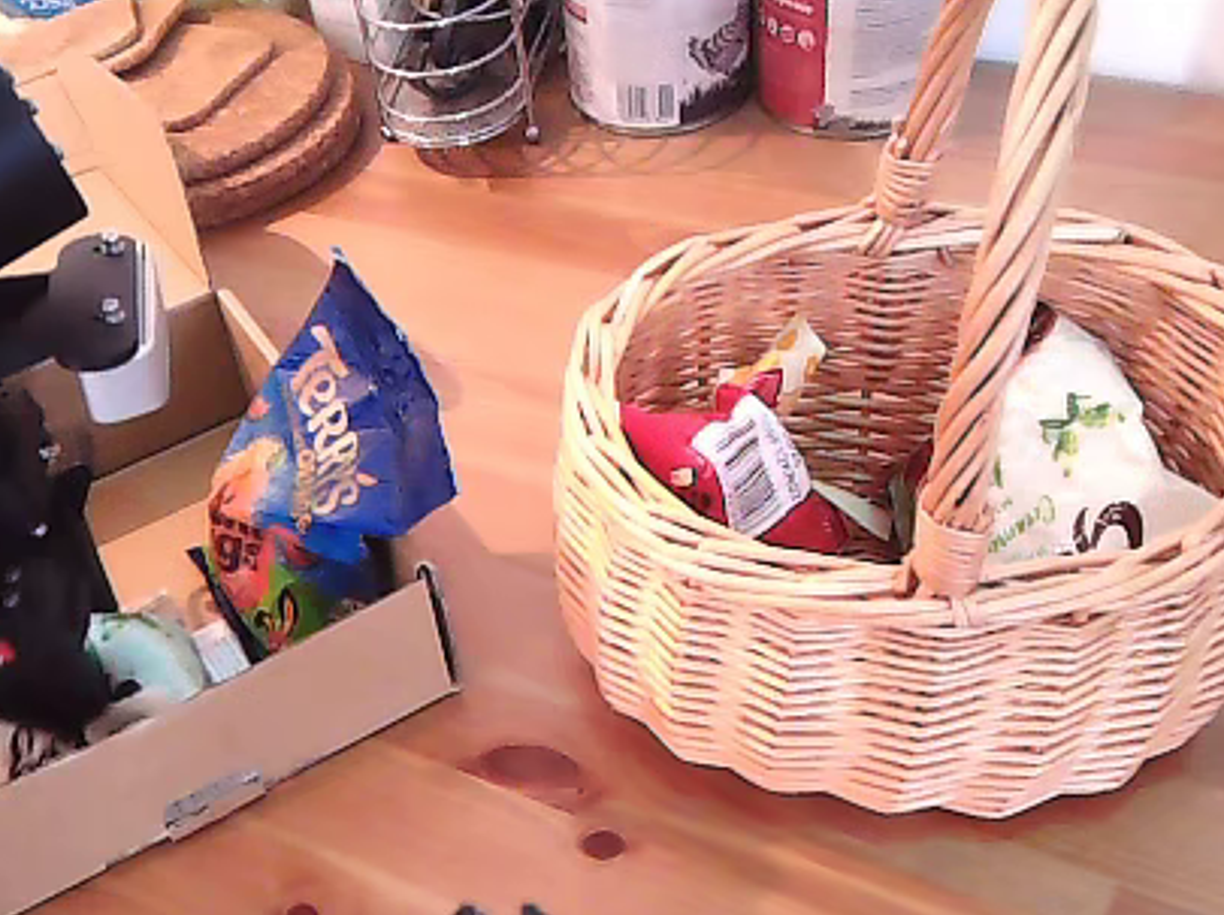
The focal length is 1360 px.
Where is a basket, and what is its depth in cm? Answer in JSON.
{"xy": [950, 683], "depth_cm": 37.0}
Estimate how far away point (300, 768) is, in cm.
48.6
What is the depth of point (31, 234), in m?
0.371
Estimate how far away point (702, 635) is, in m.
0.391
